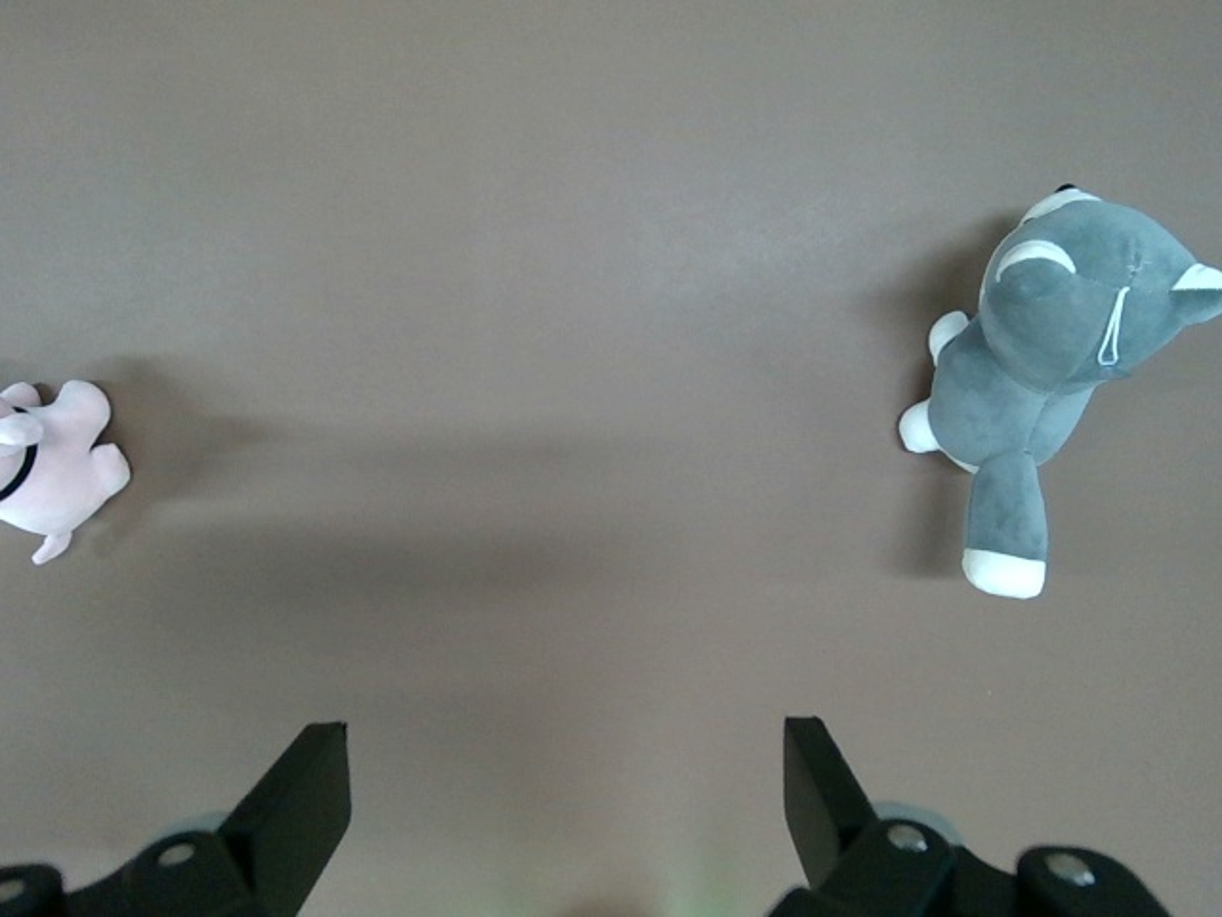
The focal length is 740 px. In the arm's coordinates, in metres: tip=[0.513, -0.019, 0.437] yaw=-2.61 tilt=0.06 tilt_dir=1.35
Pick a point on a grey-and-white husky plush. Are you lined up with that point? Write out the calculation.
Grey-and-white husky plush: at (1051, 365)
Going straight down, the gripper lands at: (620, 446)
Gap right in the image ≈ 0.273 m
Gap up in the image ≈ 0.068 m
Image right, in the arm's axes = (cos(yaw), sin(yaw)) = (cos(-2.61), sin(-2.61)) = (-0.862, -0.507)
Image up, in the arm's axes = (-sin(yaw), cos(yaw)) = (0.507, -0.862)
Move = gap right * image right + gap up * image up = 0.273 * (-0.862, -0.507) + 0.068 * (0.507, -0.862) = (-0.201, -0.197) m
New position = tip + move = (0.513, -0.019) + (-0.201, -0.197) = (0.312, -0.216) m
Distance to move = sqrt((-0.201)^2 + (-0.197)^2) = 0.281 m
Lined up (within 0.02 m)? 0.281 >= 0.02, so no
